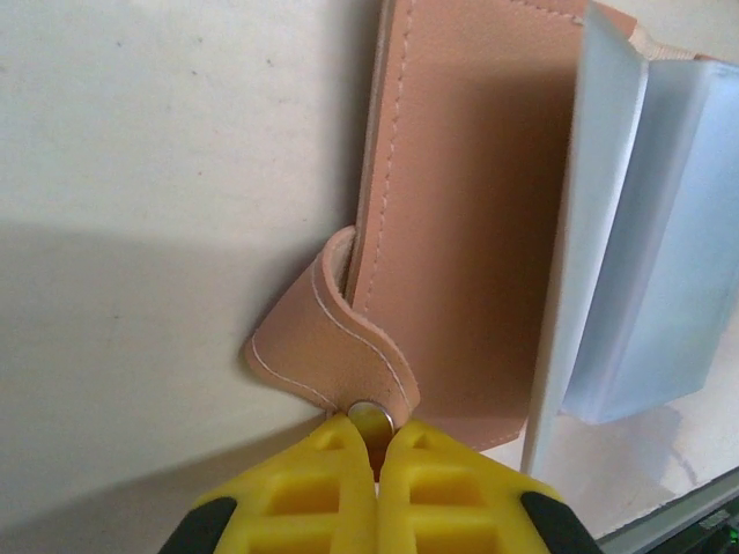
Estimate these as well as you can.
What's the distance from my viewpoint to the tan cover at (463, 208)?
Depth: 9.0cm.
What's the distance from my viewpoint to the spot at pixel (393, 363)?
Depth: 8.4cm.
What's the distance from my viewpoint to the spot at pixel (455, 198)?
Depth: 8.8cm.
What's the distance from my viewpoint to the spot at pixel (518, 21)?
Depth: 8.2cm.
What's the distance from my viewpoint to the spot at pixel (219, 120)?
Depth: 6.5cm.
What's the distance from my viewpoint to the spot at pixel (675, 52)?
Depth: 11.8cm.
